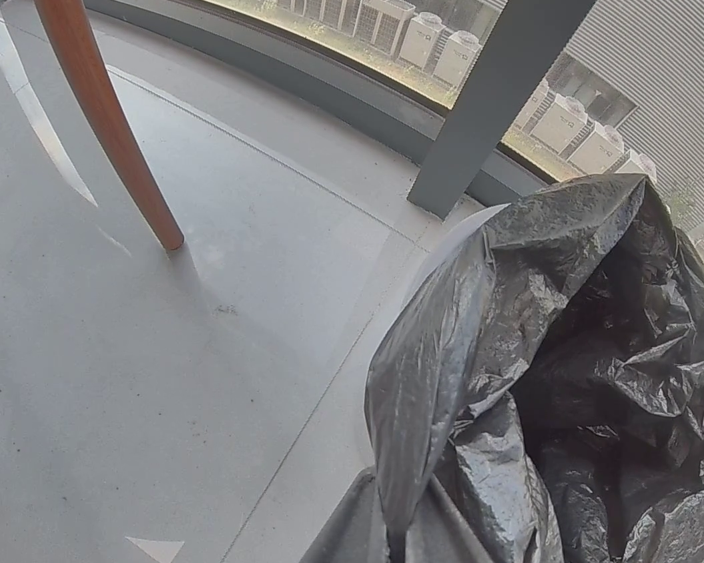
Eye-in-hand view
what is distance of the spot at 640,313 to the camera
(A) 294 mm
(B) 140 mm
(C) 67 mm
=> B
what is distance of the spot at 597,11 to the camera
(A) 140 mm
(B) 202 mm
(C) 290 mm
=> C
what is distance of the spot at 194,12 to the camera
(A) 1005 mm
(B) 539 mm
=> B
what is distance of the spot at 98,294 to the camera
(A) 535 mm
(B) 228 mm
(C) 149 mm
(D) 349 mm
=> D
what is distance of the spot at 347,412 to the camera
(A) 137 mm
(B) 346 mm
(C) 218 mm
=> B
